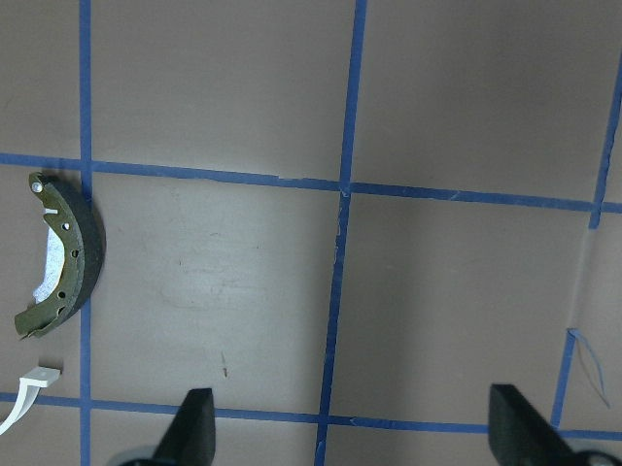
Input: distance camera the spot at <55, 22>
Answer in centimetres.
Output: 39.1
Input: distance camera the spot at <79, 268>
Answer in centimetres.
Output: 40.5
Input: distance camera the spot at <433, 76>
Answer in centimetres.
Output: 40.5
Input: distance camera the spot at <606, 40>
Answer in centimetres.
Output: 40.3
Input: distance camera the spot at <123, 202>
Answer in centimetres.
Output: 41.9
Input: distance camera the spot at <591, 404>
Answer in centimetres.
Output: 46.4
